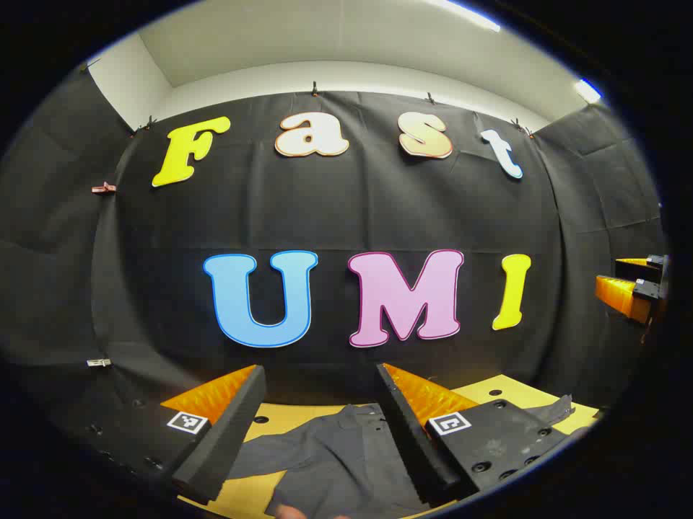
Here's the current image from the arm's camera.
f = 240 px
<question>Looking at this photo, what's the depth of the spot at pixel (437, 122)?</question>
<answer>27.6 in.</answer>
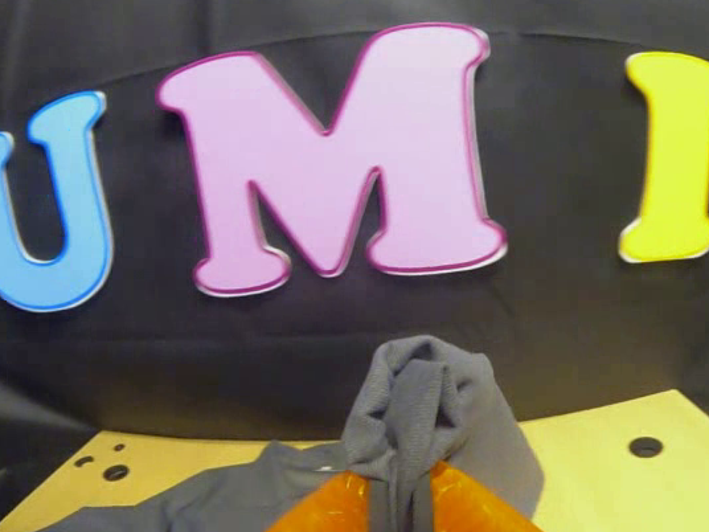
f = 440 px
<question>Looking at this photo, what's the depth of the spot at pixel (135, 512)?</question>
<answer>17.7 in.</answer>
